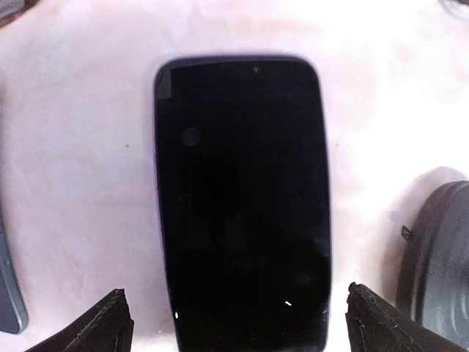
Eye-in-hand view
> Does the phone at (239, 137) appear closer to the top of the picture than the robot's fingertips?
yes
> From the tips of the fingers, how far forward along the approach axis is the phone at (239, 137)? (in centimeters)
~3.9 centimeters
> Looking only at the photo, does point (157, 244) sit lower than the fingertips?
no
